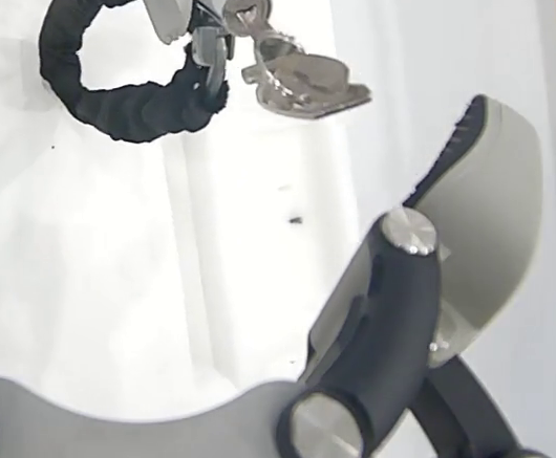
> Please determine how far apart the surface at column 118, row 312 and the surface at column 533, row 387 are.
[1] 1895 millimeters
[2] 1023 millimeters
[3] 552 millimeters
1
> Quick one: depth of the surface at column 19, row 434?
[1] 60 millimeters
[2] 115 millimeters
1
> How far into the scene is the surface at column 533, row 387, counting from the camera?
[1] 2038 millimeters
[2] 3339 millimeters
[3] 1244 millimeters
1
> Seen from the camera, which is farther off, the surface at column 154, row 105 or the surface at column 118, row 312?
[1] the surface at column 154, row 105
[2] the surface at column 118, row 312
2
